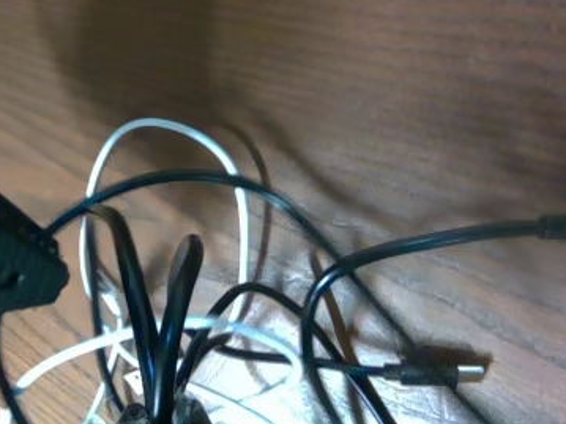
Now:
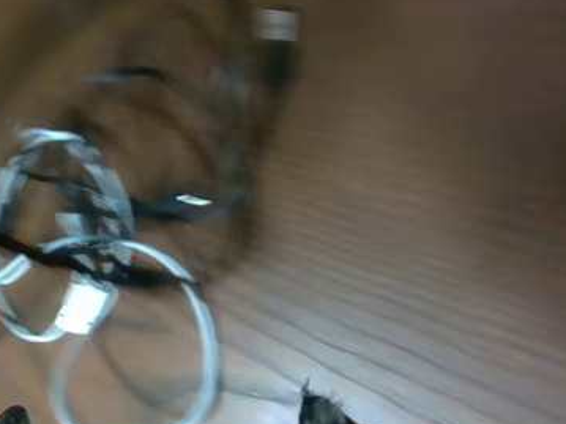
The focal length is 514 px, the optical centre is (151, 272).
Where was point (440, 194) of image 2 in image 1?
[461, 37]
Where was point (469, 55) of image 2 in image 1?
out of view
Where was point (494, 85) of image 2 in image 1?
out of view
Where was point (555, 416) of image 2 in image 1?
out of view
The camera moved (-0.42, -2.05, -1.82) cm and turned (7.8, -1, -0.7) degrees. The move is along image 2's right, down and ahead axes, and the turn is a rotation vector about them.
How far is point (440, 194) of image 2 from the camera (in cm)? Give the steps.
Same point in image 1: (461, 37)
Lens distortion: small
With the camera's turn undone = (461, 37) rotated by (-7.8, 1, 0.7) degrees = (460, 119)
Parallax in y = 119 - 194 = -75 px
Pixels from centre = 119 - 272 = -153 px
Depth = (focal length · move down - pixels from centre · move ahead) / parallax = (514 · (-2.05) - (-153) · (-1.82)) / (-75) = (-1053.7 - 278.46) / (-75) = -1332.16 / (-75) = 17.8 cm
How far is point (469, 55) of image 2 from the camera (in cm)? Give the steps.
Same point in image 1: out of view, so can't triangulate
Estimated depth ≈ 16.8 cm
